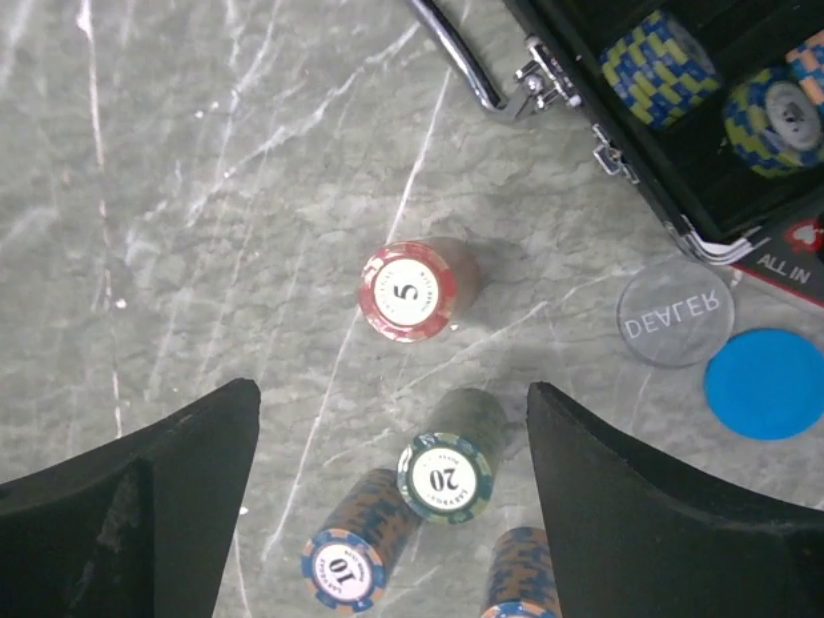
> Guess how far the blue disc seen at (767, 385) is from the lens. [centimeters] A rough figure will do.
About 25 cm
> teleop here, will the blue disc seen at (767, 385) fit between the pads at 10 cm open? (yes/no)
Yes
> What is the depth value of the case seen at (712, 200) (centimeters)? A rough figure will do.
About 22 cm
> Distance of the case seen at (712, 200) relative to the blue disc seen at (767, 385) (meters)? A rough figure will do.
About 0.09 m
